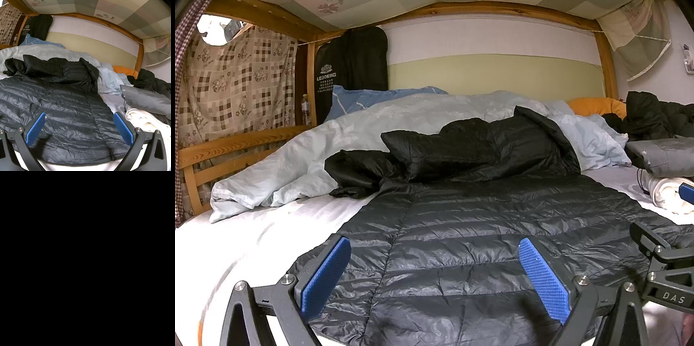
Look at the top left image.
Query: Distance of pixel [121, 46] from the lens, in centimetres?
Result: 105.4 centimetres
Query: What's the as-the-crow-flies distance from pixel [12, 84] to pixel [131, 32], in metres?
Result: 1.459 metres
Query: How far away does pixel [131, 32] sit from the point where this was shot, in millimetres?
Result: 896 millimetres
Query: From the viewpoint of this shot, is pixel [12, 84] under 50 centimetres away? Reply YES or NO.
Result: YES
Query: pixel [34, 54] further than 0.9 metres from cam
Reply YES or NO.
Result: NO
